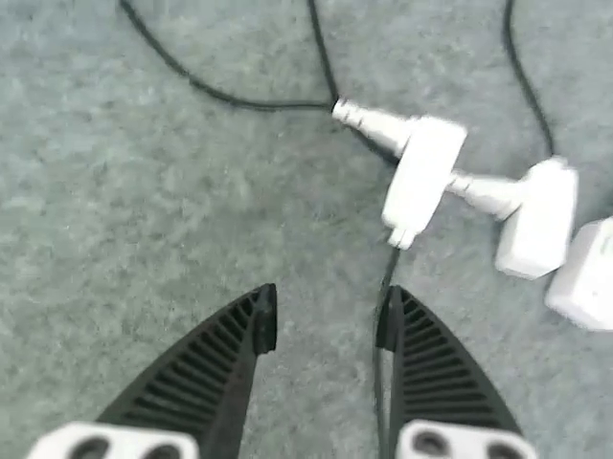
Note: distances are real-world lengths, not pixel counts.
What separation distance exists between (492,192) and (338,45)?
0.345ft

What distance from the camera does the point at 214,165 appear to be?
0.660 feet

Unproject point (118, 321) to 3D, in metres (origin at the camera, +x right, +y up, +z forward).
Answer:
(-0.077, -0.041, 0.183)

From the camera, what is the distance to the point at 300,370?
19.1cm

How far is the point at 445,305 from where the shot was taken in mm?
205

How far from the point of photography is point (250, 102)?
20.9 centimetres

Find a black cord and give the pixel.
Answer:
(385, 277)

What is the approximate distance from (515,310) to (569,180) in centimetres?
6.5

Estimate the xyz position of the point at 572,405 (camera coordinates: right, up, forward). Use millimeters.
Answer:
(127, -86, 205)

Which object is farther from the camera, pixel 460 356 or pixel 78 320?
pixel 78 320

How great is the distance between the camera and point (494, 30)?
236 mm

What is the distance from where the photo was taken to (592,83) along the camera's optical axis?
23.8 centimetres

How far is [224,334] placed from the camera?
0.107 m

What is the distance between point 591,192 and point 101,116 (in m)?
0.245

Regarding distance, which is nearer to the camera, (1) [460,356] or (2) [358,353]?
(1) [460,356]

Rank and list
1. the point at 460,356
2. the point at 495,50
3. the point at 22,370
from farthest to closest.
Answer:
the point at 495,50
the point at 22,370
the point at 460,356

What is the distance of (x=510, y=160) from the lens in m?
0.223
